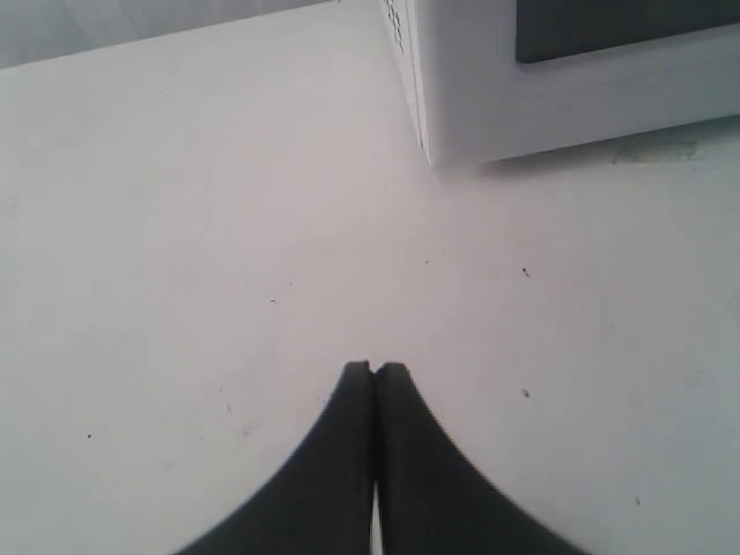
**Question:** Which is closer: the surface at [713, 439], the surface at [562, 137]? Tell me briefly.
**Answer:** the surface at [713, 439]

**Question:** Could you estimate how far the surface at [508, 22] is from the camera (cm)? Tell me briefly.
**Answer:** About 29.7 cm.

**Question:** depth from camera for the surface at [81, 464]
(in cm) Tell me briefly.
**Answer:** Somewhere near 26.7 cm.

